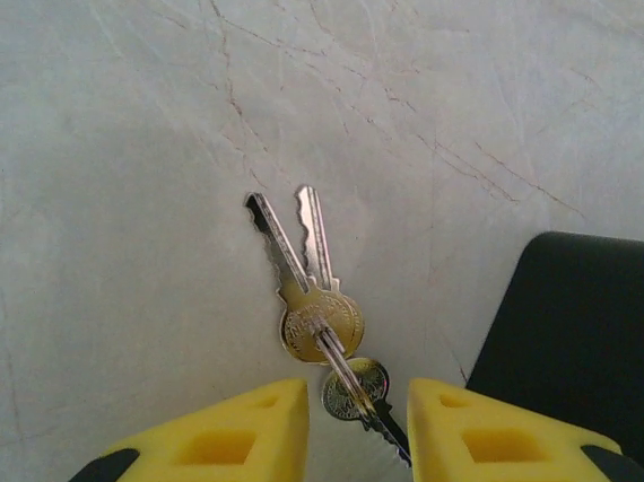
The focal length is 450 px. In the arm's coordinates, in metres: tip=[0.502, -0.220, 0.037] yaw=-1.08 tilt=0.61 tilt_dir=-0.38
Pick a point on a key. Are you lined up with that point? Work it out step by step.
Key: pixel (305, 300)
Spot straight below the gripper: (336, 383)
Error right in the picture ~ -0.008 m
Error up in the picture ~ 0.020 m
Picture right, in the arm's axes = (cos(yaw), sin(yaw)) = (cos(-1.08), sin(-1.08)) = (0.471, -0.882)
Picture up, in the arm's axes = (-sin(yaw), cos(yaw)) = (0.882, 0.471)
Move = error right * picture right + error up * picture up = -0.008 * (0.471, -0.882) + 0.020 * (0.882, 0.471) = (0.014, 0.016) m
New position = tip + move = (0.502, -0.220) + (0.014, 0.016) = (0.516, -0.204) m
Distance to move = sqrt(0.014**2 + 0.016**2) = 0.021 m
Lined up (within 0.02 m)? 0.021 >= 0.02, so no
